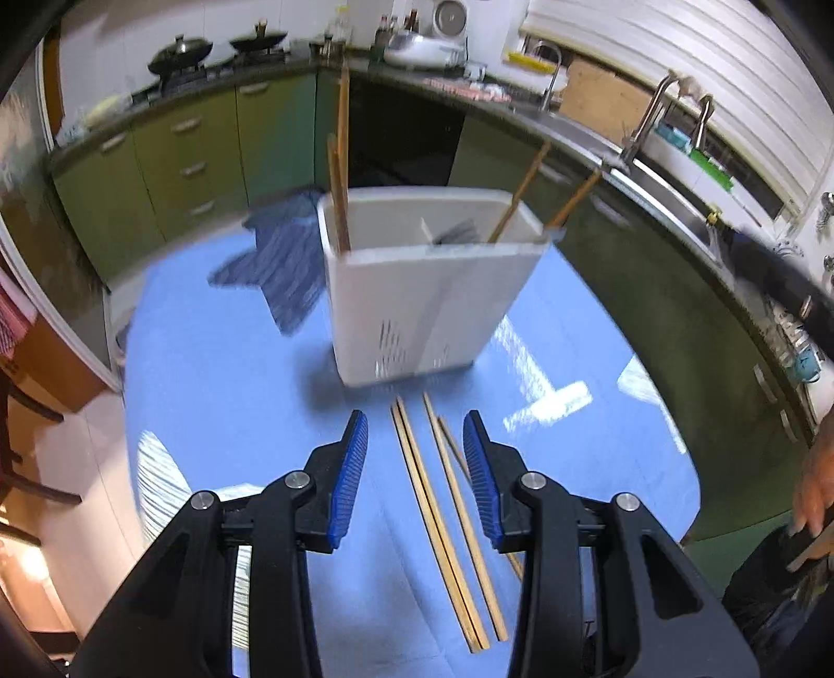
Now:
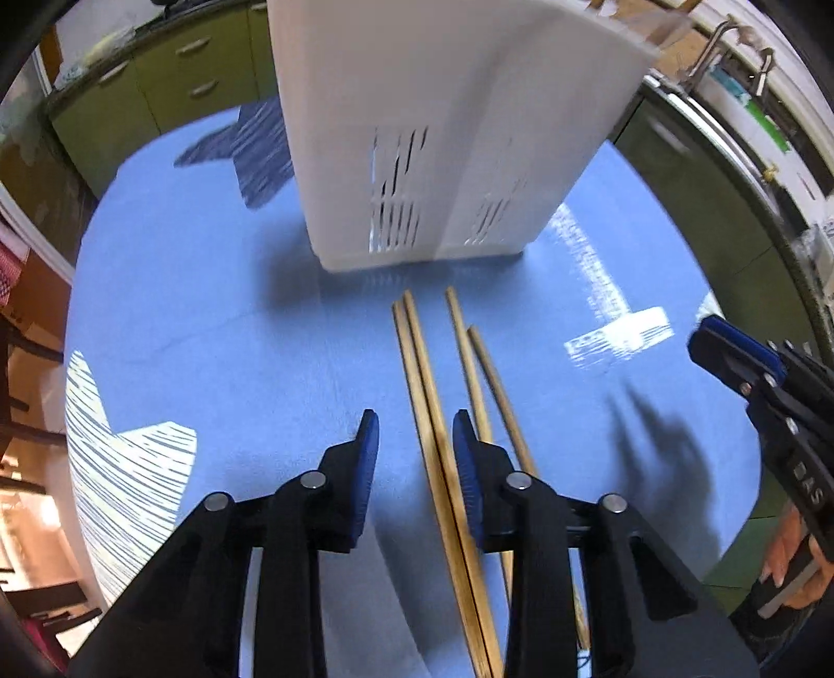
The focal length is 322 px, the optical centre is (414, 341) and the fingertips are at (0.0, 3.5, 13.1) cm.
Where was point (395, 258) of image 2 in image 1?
[390, 377]
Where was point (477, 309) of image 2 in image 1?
[443, 405]
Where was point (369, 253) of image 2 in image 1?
[375, 376]
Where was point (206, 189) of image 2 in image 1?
[240, 309]
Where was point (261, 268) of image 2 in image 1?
[301, 383]
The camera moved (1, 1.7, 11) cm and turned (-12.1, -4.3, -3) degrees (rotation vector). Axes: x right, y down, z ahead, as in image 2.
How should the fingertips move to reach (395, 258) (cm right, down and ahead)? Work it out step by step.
Match in image 1: (390, 377)
Lens distortion: too large to triangulate
Depth ≈ 17.3 cm
Right of the camera = (x − centre x) × depth ÷ focal length = (395 − 414) × 17.3 ÷ 322 = -1.0 cm
Down from the camera = (y − centre y) × depth ÷ focal length = (258 − 341) × 17.3 ÷ 322 = -4.5 cm
Offset = (right, down, depth) − fingertips = (-1.0, -4.5, 17.3) − (0.0, 3.5, 13.1) = (-1.0, -8.0, 4.2) cm
Between the fingers? no
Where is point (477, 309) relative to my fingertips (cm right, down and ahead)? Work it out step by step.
Match in image 1: (443, 405)
Lens distortion: too large to triangulate
Depth ≈ 18.0 cm
Right of the camera = (x − centre x) × depth ÷ focal length = (477 − 414) × 18.0 ÷ 322 = 3.5 cm
Down from the camera = (y − centre y) × depth ÷ focal length = (309 − 341) × 18.0 ÷ 322 = -1.8 cm
Offset = (right, down, depth) − fingertips = (3.5, -1.8, 18.0) − (0.0, 3.5, 13.1) = (3.5, -5.3, 4.9) cm
Between the fingers? no
